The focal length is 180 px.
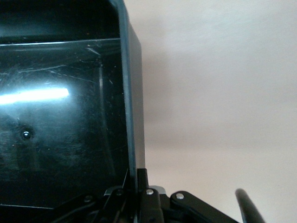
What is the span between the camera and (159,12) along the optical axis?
0.328m

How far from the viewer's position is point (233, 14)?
0.313 meters

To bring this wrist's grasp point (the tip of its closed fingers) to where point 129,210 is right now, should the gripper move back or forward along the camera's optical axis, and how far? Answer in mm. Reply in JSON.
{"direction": "back", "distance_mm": 41}

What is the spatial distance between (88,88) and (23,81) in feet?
0.270

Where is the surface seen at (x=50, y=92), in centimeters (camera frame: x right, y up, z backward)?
(-12.1, 2.4, -21.8)

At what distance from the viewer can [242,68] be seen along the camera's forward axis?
34.1cm

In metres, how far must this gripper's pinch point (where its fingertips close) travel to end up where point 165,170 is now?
0.295

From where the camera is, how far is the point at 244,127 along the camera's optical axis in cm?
38.0

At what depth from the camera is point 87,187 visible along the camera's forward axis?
0.244 meters

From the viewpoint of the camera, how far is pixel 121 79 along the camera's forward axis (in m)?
0.204

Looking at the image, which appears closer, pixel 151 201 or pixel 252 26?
pixel 151 201

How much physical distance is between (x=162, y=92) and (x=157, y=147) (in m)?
0.131

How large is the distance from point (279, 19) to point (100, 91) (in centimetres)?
32.6

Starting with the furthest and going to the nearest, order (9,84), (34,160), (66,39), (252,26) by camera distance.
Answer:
(252,26), (34,160), (9,84), (66,39)

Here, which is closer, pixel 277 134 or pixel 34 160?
pixel 34 160

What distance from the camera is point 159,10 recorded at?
32.7cm

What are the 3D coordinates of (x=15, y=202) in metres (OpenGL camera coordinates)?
(-0.194, -0.131, -0.258)

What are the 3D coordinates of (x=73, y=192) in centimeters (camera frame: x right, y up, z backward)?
(-10.6, -11.2, -24.8)

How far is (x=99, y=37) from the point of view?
0.192m

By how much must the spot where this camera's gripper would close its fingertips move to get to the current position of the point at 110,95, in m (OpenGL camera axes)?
(-0.035, 0.079, -0.048)

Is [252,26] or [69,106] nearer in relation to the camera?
[69,106]

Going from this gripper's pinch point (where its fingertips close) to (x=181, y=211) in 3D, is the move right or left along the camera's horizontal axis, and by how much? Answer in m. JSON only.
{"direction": "right", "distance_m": 0.029}

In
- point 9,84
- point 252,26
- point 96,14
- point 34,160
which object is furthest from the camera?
point 252,26

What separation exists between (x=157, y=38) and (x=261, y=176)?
0.388 metres

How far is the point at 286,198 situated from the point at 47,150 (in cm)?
52.1

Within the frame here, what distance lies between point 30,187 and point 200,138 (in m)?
0.324

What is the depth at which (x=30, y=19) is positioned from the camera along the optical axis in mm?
153
